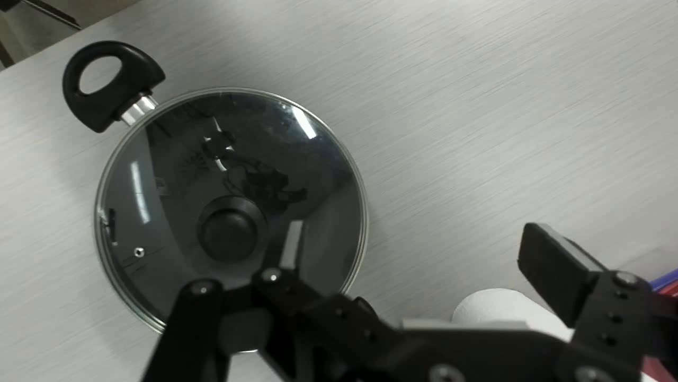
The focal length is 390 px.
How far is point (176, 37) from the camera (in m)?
0.432
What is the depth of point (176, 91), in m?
0.441
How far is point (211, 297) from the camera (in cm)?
10.3
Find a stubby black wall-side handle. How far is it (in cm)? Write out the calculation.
Location: (97, 107)
Opposite edges: (70, 108), (141, 50)
Span in pixels = sqrt((141 - 70)**2 + (108 - 50)**2) = 92 px
Actual span ~ 7.9 cm
Distance from the camera = focal length * actual span / span in pixels = 390 * 7.9 / 92 = 33.5 cm
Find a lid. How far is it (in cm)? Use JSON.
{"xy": [229, 219], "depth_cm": 31.3}
